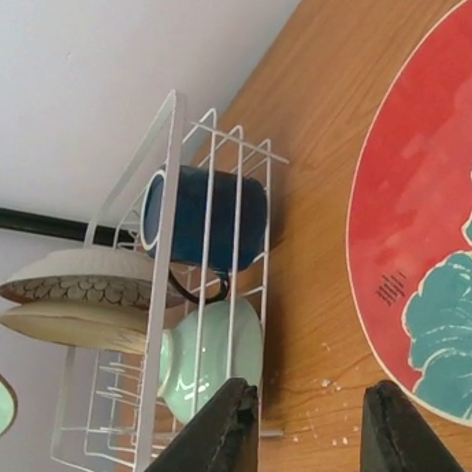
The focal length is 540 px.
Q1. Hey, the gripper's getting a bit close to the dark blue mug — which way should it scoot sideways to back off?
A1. Right.

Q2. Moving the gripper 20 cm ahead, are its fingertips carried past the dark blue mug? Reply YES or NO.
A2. NO.

